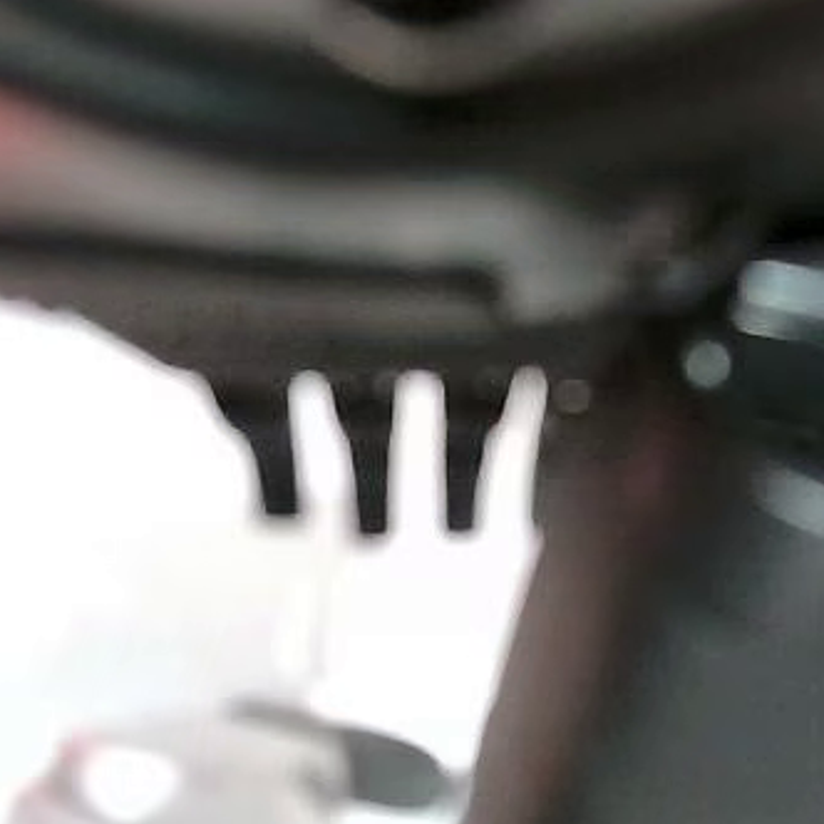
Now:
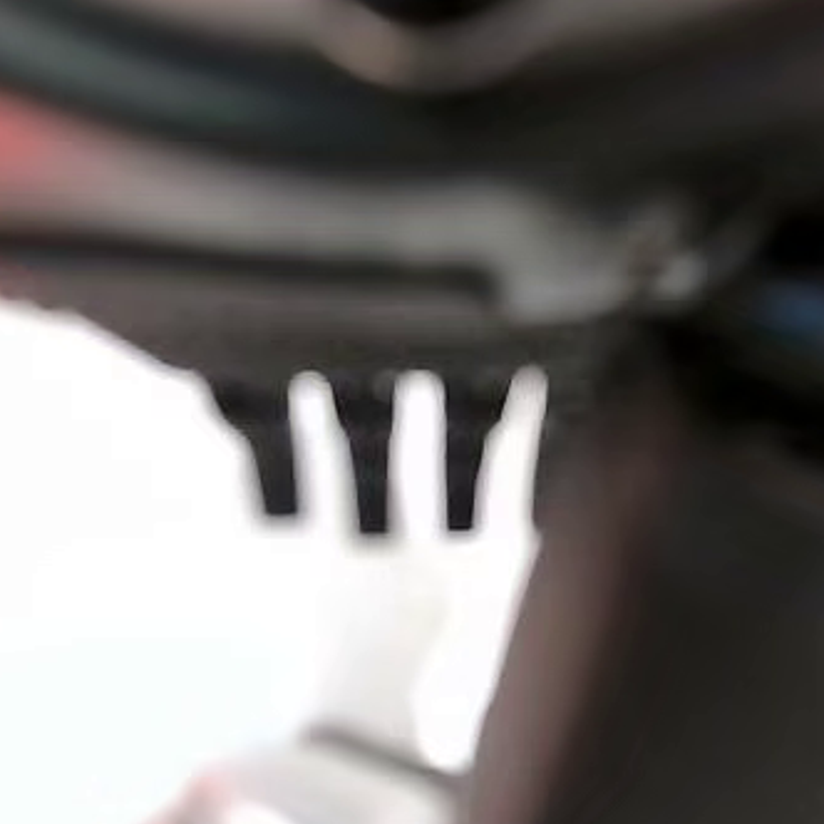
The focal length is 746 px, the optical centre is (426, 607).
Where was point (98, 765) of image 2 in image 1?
[17, 770]
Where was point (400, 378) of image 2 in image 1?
on the gripper
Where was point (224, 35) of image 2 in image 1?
on the gripper
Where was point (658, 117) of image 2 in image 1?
on the gripper
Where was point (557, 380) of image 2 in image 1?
on the gripper
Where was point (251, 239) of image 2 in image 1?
on the gripper
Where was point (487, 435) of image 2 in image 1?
on the gripper
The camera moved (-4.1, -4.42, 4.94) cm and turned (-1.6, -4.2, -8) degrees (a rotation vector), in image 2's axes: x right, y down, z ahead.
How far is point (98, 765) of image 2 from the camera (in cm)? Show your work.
Match in image 1: (17, 770)
Lens distortion: small
Without the rotation = (17, 770) rotated by (1.6, 4.2, 8) degrees = (71, 691)
Disparity in y = 691 − 765 = -74 px
Pixels from centre = 691 − 607 = 84 px
Depth = (focal length × move down − pixels from centre × move ahead) / disparity = (746 × (-4.42) − 84 × 4.94) / (-74) = (-3297.32 − 414.96) / (-74) = -3712.28 / (-74) = 50.2 cm
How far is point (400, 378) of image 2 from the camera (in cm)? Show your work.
Match in image 1: it moves with the camera, so can't triangulate
Depth by eye ≈ 8.2 cm
